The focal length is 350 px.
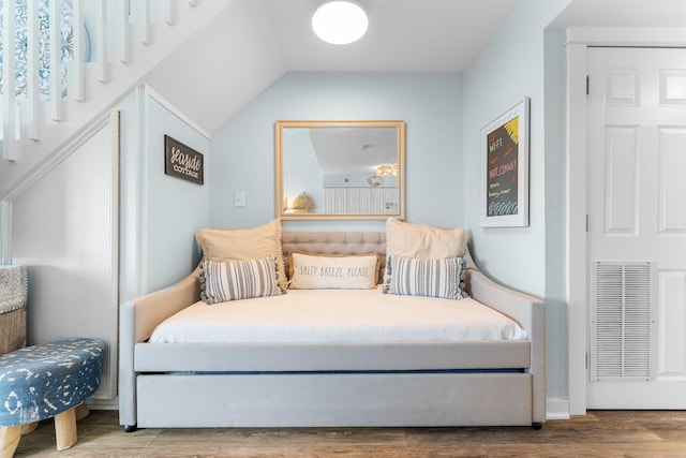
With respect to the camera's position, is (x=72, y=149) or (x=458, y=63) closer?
(x=72, y=149)

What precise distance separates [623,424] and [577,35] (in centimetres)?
190

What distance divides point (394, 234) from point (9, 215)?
2151 millimetres

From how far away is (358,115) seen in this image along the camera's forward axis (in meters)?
2.68

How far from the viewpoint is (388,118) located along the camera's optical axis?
8.81 ft

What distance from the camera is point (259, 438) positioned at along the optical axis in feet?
5.19

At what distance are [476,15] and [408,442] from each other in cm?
229

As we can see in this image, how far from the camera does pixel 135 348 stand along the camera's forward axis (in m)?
1.54

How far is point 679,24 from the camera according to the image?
5.65ft

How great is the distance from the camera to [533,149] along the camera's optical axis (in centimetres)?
184

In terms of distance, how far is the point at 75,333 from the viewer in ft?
5.83

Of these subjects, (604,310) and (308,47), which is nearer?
(604,310)

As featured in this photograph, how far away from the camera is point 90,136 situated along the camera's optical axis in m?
1.78

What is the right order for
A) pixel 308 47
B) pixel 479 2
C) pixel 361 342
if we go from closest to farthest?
pixel 361 342
pixel 479 2
pixel 308 47

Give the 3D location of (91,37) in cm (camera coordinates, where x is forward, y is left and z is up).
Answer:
(208, 150, 114)

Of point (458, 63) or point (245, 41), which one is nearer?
point (245, 41)

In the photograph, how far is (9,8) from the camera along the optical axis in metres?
1.67

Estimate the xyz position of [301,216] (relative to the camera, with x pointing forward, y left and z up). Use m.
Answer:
(2.68, 0.32, 0.10)

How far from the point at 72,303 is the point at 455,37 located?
2.68 m

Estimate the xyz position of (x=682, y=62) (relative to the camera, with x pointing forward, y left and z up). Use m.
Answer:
(1.77, -1.72, 0.84)

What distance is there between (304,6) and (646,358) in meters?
2.61

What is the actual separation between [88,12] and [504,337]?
9.49ft

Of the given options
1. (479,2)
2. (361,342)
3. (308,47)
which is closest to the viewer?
(361,342)
